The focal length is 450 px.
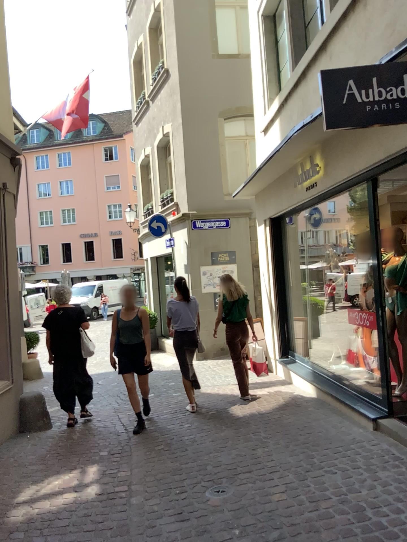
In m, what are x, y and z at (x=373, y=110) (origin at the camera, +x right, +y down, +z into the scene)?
(1.02, -0.96, 2.72)

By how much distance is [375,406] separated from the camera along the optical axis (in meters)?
4.28

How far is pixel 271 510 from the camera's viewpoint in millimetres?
2809

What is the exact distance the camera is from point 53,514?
2.99m

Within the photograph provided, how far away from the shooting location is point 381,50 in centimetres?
340

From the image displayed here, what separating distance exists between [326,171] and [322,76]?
189 cm

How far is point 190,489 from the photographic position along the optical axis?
327cm

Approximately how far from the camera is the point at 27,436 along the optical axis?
4945 millimetres

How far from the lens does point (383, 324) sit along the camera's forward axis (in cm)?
402

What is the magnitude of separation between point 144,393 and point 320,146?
317cm

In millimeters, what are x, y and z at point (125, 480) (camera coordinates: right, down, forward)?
(-622, 1661, 3541)

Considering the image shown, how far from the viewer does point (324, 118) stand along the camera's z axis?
9.18 ft

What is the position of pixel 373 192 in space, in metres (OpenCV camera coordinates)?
(1.52, -0.69, 4.07)

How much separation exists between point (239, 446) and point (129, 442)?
122cm

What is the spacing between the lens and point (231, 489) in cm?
318

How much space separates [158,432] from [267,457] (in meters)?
1.50
